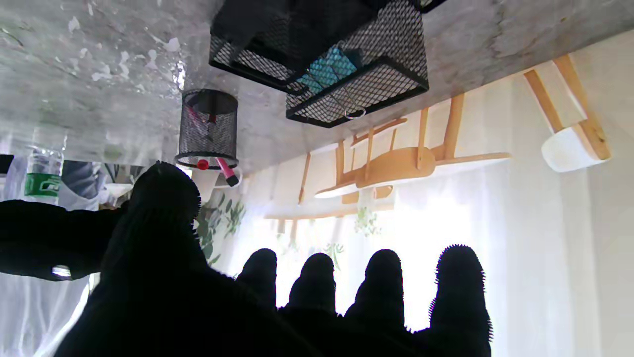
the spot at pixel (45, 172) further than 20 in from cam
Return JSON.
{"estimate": true}
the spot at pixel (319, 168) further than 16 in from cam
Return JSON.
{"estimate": true}
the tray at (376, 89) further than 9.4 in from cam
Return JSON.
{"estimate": false}
